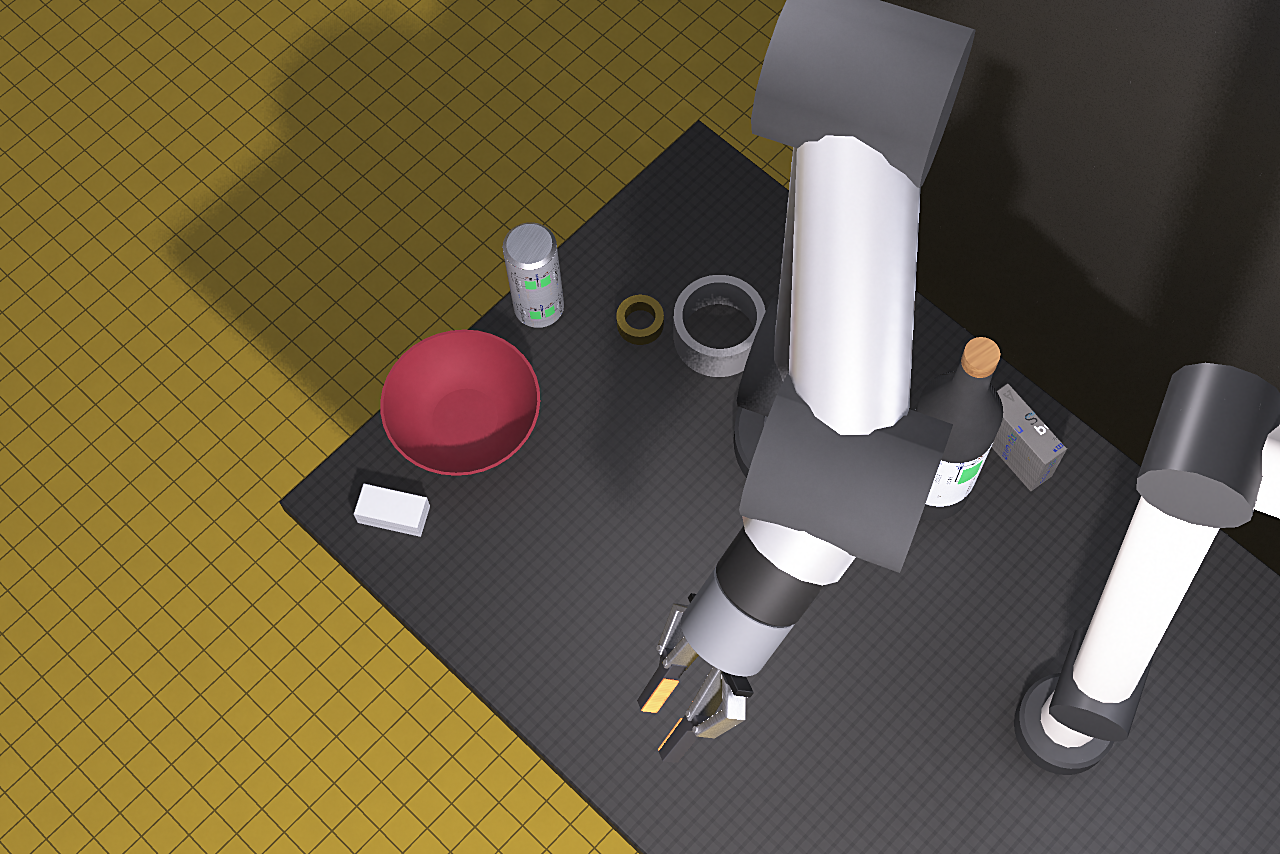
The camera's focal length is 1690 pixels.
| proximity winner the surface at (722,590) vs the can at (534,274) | the surface at (722,590) |
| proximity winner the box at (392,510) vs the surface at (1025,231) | the box at (392,510) |
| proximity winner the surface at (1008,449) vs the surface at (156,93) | the surface at (1008,449) |
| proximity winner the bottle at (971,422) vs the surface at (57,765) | the bottle at (971,422) |
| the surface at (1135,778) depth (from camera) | 1.57 meters |
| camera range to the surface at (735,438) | 1.68 meters |
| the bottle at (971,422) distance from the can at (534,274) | 0.46 meters |
